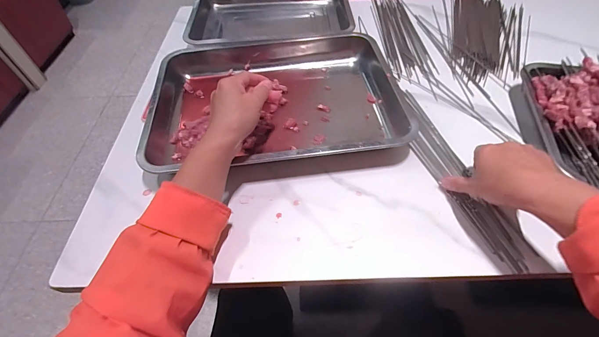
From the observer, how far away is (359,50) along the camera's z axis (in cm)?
58.3

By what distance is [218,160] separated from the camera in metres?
0.350

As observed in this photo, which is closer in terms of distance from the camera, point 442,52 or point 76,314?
point 76,314

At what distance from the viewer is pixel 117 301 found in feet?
0.903

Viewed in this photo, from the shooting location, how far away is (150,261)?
0.929 feet

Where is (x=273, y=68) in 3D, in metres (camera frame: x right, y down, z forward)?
(-0.051, -0.195, 0.592)

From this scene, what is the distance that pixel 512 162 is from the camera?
316 mm

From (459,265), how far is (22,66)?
215.2cm

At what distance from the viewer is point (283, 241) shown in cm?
37.8

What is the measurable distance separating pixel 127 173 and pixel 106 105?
1425 millimetres

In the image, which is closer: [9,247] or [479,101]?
[479,101]

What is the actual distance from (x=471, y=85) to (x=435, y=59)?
96mm

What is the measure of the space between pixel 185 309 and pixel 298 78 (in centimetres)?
43.2

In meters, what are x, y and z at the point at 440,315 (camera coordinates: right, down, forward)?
(0.475, 0.497, 1.027)

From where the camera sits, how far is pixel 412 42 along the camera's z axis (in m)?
0.644

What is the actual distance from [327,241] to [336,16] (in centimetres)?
55.4

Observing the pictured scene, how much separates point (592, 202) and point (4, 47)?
2.212 m

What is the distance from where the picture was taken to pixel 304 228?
38.8cm

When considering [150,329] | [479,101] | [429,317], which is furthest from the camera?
[429,317]

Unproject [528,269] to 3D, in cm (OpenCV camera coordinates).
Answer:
(26.2, 11.5, 34.8)

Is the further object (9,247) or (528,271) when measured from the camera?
(9,247)

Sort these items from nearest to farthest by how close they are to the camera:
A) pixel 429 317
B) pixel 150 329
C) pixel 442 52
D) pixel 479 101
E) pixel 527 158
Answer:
pixel 150 329
pixel 527 158
pixel 479 101
pixel 442 52
pixel 429 317

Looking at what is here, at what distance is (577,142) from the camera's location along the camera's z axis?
40.6 centimetres
